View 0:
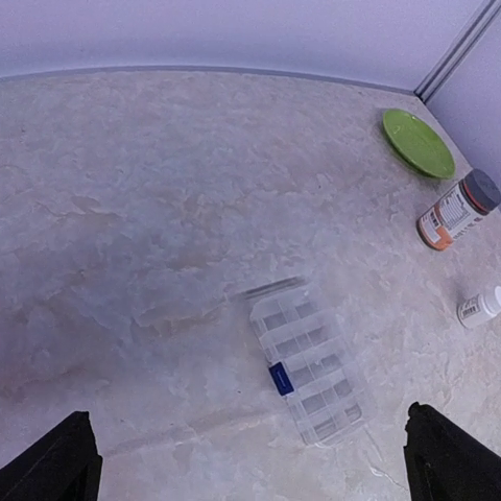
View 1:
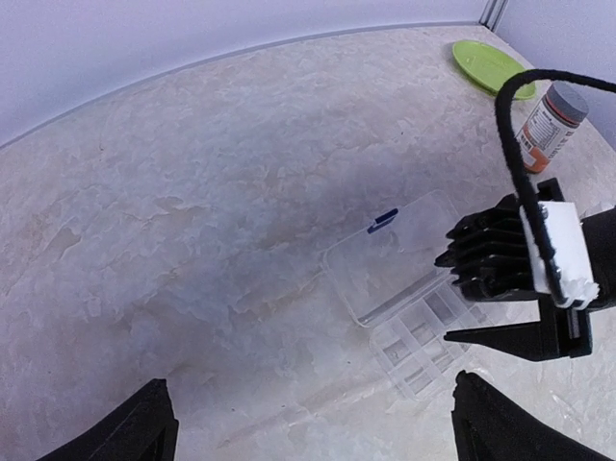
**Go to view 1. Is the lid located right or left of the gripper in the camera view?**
right

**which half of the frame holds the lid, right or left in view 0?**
right

